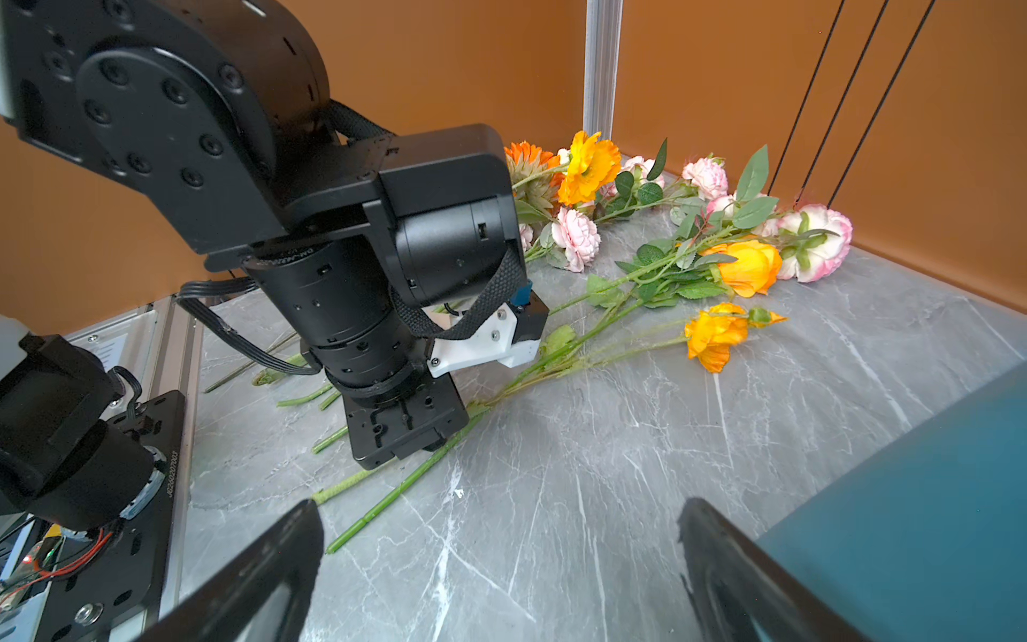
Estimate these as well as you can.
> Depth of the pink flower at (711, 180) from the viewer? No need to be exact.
About 45cm from the camera.
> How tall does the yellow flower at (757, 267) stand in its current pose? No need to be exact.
I'd say 6cm.
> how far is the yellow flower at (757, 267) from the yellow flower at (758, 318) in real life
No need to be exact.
Roughly 5cm in a straight line.
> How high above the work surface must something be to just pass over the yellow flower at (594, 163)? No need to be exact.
It reaches 16cm.
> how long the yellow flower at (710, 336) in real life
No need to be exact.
Around 6cm, longest side.
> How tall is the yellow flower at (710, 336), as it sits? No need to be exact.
It's 4cm tall.
